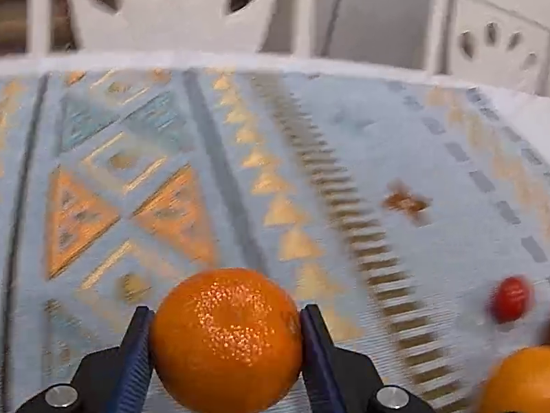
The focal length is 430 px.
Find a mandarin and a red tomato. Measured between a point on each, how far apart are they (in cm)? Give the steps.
Mandarin: at (225, 332), depth ≈ 10.0 cm
Red tomato: at (512, 298), depth ≈ 20.5 cm
Difference in the image plane ≈ 17.0 cm
Depth difference = 20.5 - 10.0 = 10.5 cm
Distance = √(difference in the image plane² + depth difference²) = √(17.0² + 10.5²) = 20.0 cm
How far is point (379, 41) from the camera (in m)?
1.05
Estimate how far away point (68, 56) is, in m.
0.37
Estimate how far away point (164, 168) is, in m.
0.27
